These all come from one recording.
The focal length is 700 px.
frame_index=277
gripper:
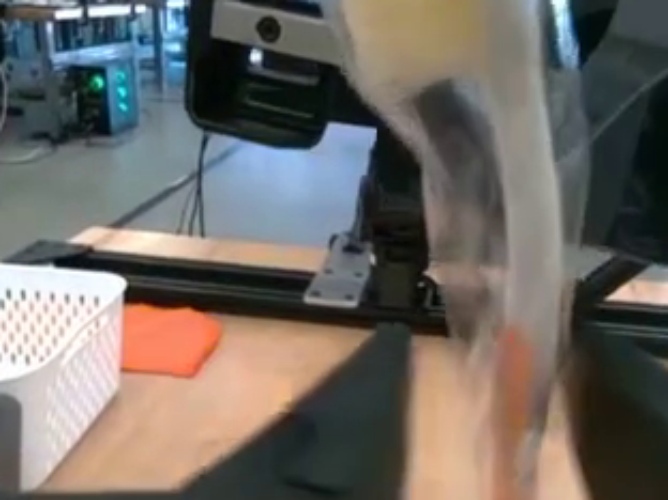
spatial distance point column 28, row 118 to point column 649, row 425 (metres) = 5.12
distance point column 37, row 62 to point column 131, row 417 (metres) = 4.68
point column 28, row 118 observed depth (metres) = 4.71
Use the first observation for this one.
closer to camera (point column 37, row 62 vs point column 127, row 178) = point column 127, row 178
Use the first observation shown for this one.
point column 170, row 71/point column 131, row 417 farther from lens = point column 170, row 71
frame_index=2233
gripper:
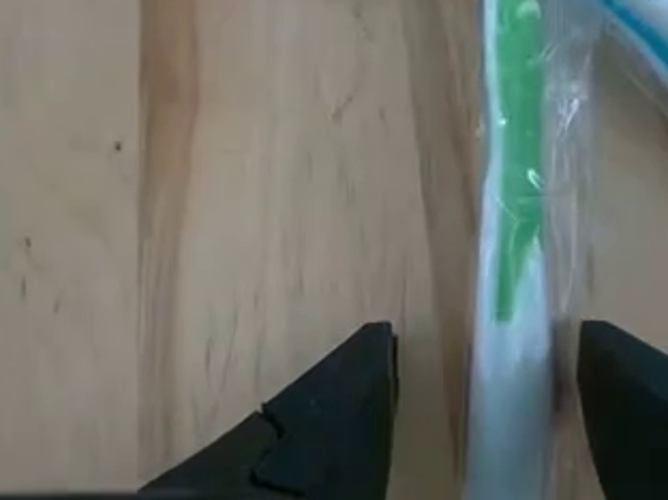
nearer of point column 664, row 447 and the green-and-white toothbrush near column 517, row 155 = point column 664, row 447
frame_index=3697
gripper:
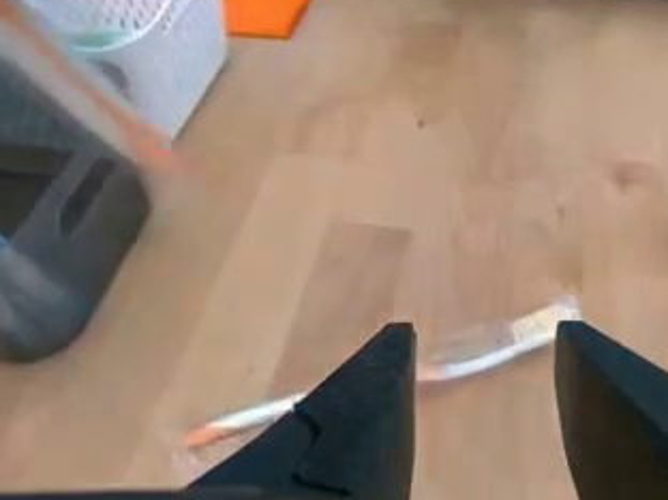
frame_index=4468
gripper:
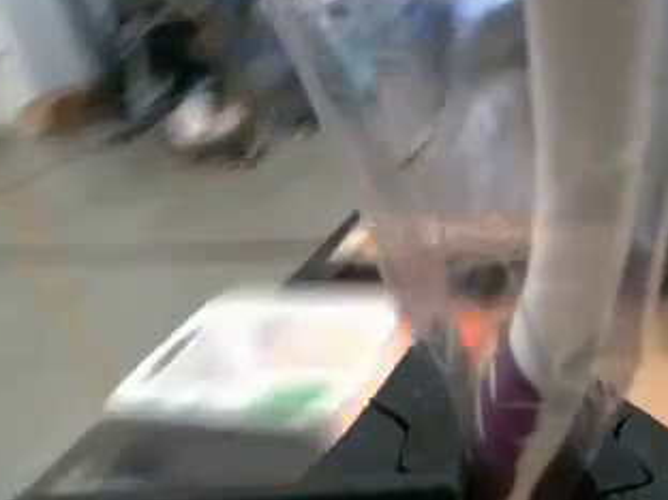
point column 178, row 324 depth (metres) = 2.79
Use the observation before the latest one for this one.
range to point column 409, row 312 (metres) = 0.34
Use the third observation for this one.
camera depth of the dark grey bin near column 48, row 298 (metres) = 0.33
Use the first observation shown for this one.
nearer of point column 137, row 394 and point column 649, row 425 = point column 649, row 425
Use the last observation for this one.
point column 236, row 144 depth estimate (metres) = 4.92
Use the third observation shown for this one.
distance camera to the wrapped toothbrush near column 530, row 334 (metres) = 0.33
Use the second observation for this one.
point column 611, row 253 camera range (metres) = 0.10
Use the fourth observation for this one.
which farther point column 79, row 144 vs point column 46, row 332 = point column 79, row 144
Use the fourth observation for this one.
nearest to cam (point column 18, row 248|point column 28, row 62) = point column 18, row 248
